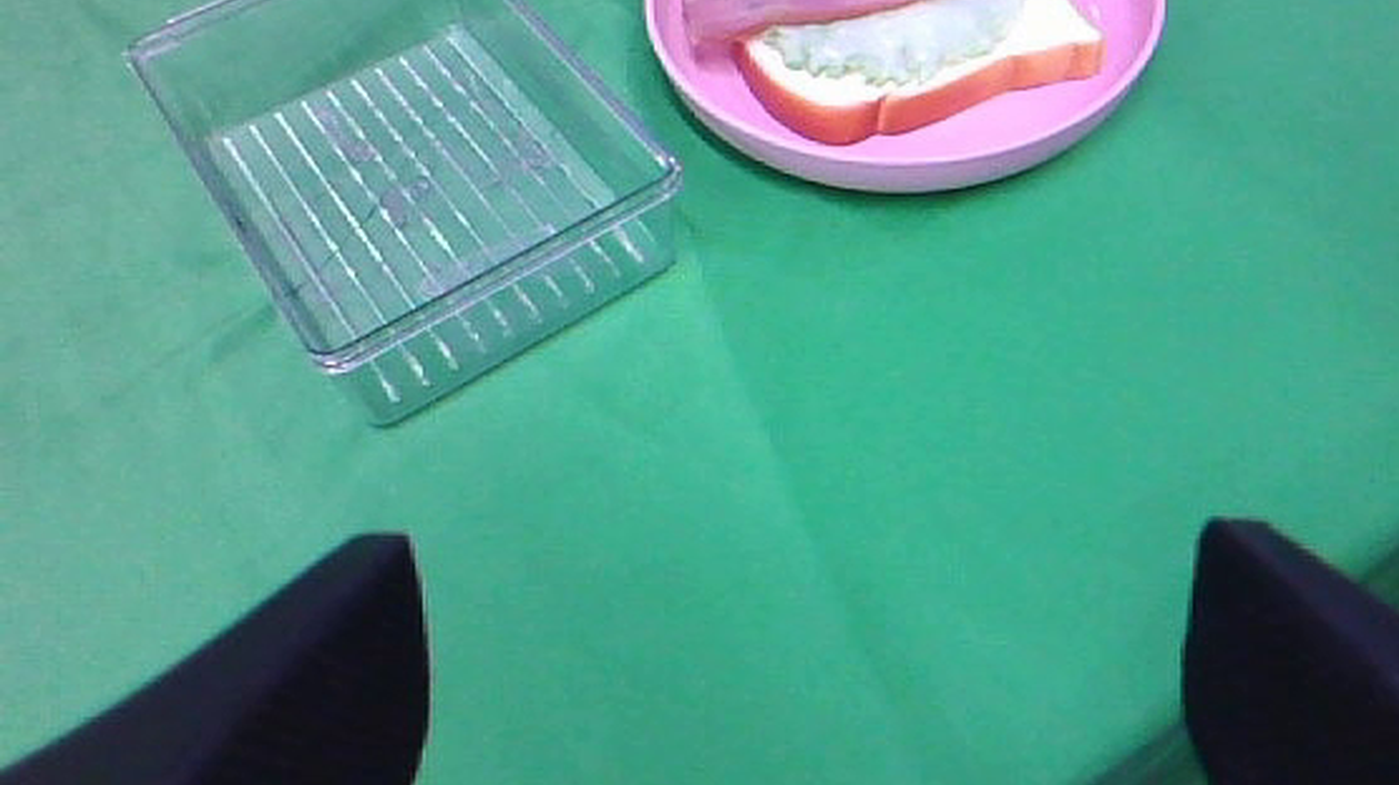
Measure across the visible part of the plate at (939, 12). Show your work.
True span ≈ 20.8 cm
Opposite edges: (645, 12), (1163, 12)
Apparent span = 1163 - 645 = 518 px
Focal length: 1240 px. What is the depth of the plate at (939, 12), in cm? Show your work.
Distance from the camera = focal length × true span / apparent span = 1240 × 20.8 / 518 = 49.8 cm
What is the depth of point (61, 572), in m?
0.392
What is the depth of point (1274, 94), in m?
0.509
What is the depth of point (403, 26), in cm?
53.7
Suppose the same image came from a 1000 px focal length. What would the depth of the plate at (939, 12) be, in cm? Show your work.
Distance from the camera = focal length × true span / apparent span = 1000 × 20.8 / 518 = 40.2 cm
